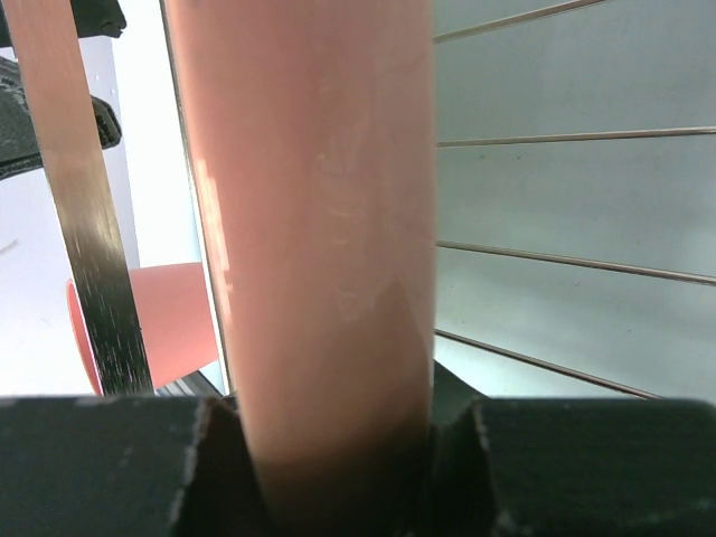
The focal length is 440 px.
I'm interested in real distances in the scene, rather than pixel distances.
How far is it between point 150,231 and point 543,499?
52.7 centimetres

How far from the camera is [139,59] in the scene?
40.6 cm

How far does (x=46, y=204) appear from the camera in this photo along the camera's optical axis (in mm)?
478

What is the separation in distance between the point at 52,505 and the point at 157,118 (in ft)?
1.473

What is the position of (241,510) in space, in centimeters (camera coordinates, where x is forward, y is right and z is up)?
(3.0, -0.8, -1.7)

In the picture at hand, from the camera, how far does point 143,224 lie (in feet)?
1.643

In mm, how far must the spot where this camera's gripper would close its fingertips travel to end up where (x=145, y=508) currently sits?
129

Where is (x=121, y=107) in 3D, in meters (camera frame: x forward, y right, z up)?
(0.468, -0.256, 0.172)

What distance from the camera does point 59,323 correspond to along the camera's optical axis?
526 mm

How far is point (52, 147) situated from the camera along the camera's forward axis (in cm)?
11.7

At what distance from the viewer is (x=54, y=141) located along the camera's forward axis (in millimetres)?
118

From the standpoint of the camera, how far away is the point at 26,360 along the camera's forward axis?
51.3cm

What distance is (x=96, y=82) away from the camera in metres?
0.442

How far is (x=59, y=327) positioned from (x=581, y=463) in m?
0.633

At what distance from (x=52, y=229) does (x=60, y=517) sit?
577 mm

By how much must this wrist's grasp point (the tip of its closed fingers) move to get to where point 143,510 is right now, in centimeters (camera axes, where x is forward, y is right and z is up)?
(-12.8, -0.9, 0.5)

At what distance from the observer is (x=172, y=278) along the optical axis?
0.284 metres

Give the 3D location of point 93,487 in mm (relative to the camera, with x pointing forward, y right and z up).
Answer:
(22, -13, -11)

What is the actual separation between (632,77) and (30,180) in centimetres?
54.4
